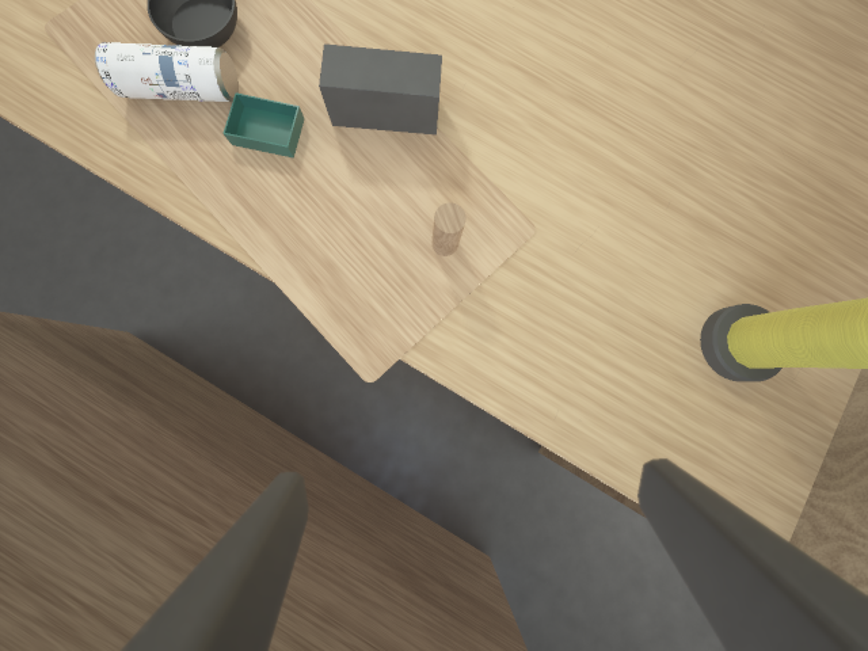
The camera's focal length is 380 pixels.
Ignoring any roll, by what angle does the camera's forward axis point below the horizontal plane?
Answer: about 82 degrees
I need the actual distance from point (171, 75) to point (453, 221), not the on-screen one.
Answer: about 14.0 in
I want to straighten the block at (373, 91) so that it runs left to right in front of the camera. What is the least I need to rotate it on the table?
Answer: about 4 degrees
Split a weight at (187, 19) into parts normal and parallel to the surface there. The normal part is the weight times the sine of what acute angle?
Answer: about 90 degrees
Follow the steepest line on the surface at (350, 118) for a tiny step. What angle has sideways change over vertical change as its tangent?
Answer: about 0 degrees
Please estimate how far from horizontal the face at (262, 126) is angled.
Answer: about 0 degrees
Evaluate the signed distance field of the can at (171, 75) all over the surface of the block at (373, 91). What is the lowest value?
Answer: about 4.5 in
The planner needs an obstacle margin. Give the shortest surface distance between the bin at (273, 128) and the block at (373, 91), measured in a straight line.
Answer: about 1.4 in
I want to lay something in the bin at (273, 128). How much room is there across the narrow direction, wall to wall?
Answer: about 2.0 in
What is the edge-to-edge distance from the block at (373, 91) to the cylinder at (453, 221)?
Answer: about 4.9 in
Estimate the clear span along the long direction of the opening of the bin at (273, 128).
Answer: about 2.8 in
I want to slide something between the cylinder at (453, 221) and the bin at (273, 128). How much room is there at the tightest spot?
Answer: about 7.7 in
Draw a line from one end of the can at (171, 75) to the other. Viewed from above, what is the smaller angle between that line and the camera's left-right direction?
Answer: about 1 degree
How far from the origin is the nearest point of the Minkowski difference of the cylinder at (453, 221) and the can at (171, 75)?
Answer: about 11.3 in
